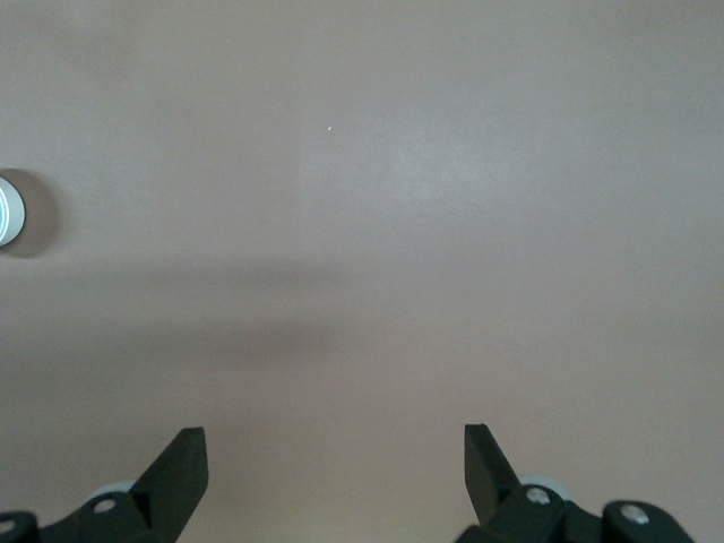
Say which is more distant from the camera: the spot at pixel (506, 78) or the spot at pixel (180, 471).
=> The spot at pixel (506, 78) is further away.
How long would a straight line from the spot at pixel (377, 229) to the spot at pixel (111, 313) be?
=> Straight line: 39.4 cm.
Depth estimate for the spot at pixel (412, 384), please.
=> That's 63.3 cm.
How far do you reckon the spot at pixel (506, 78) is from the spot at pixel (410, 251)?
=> It's about 26.0 cm.
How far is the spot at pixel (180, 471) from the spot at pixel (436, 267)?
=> It's about 50.7 cm.
